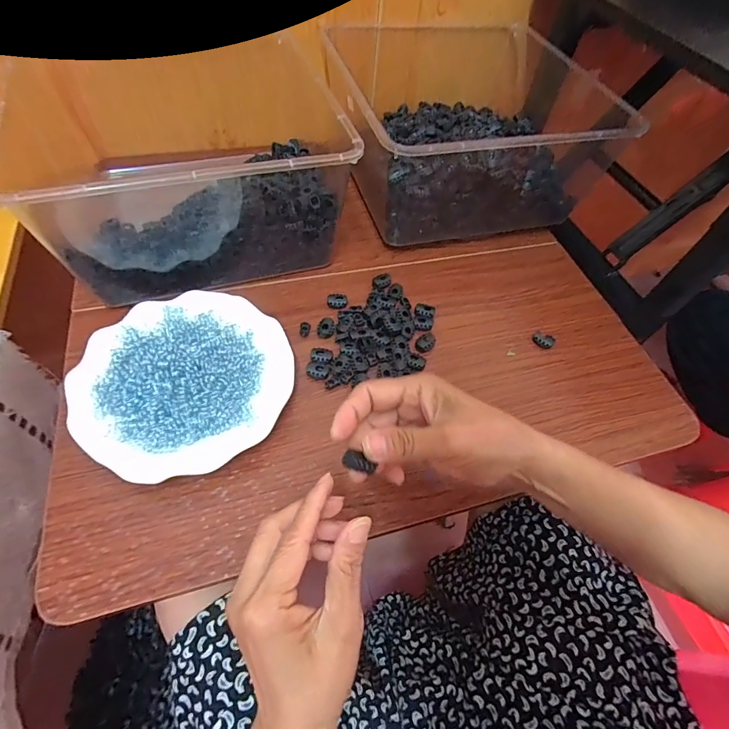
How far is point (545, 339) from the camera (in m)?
0.440
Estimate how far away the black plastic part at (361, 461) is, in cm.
25.0
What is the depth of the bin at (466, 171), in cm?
54.2
